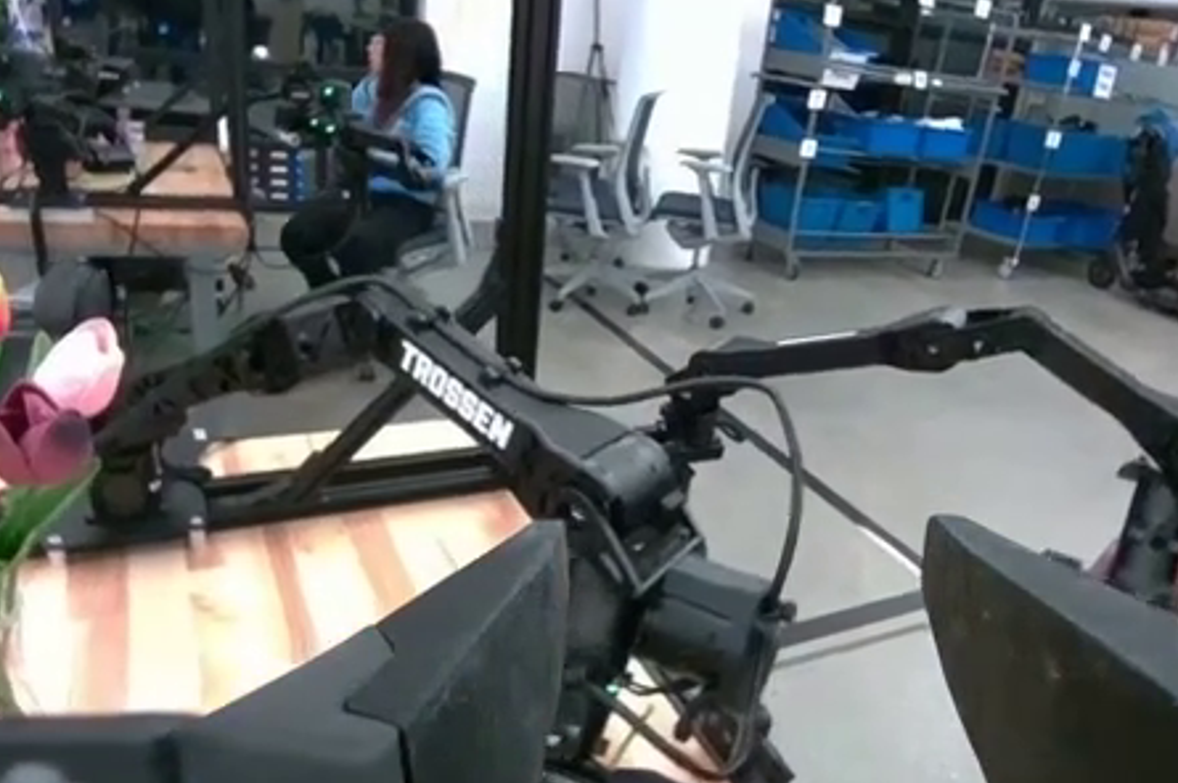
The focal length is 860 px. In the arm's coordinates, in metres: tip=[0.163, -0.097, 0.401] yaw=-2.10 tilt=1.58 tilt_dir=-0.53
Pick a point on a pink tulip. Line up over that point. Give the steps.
Pink tulip: at (78, 374)
Where the gripper would land: below the image
Offset right in the image ≈ -0.272 m
Offset up in the image ≈ 0.269 m
Image right, in the arm's axes = (cos(yaw), sin(yaw)) = (cos(-2.10), sin(-2.10)) = (-0.505, -0.863)
Image up, in the arm's axes = (-sin(yaw), cos(yaw)) = (0.863, -0.505)
Move = offset right · image right + offset up · image up = -0.272 · (-0.505, -0.863) + 0.269 · (0.863, -0.505) = (0.370, 0.099) m
New position = tip + move = (0.163, -0.097) + (0.370, 0.099) = (0.533, 0.002) m
Length of the move = √(0.370² + 0.099²) = 0.383 m
Lined up to begin with (within 0.02 m)? 0.383 ≥ 0.02, so no
